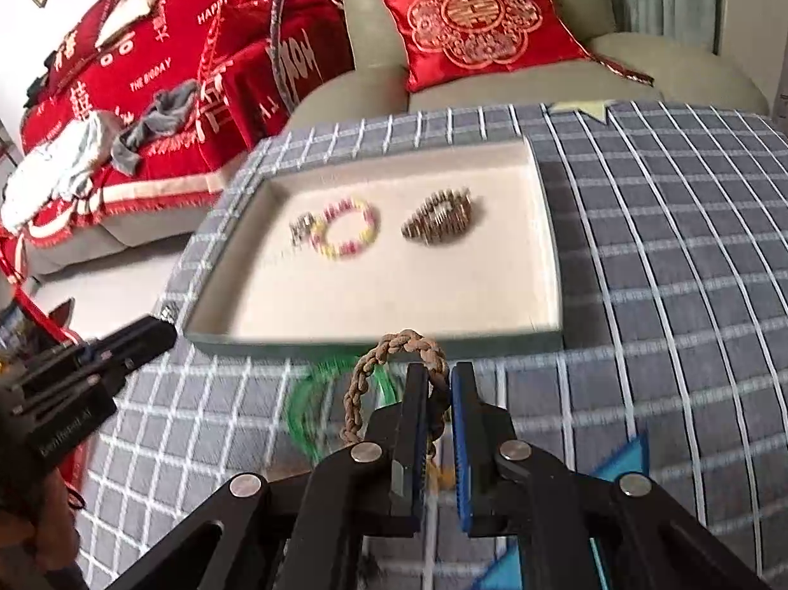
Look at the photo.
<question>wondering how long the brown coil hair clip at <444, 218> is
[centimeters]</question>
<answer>6.1 cm.</answer>
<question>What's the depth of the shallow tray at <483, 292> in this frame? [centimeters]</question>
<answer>28.1 cm.</answer>
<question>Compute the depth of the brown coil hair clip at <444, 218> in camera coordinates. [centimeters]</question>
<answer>32.0 cm.</answer>
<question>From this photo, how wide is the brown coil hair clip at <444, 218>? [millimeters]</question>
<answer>41 mm.</answer>
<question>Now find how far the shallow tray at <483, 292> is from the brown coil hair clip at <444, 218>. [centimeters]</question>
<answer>7.6 cm.</answer>
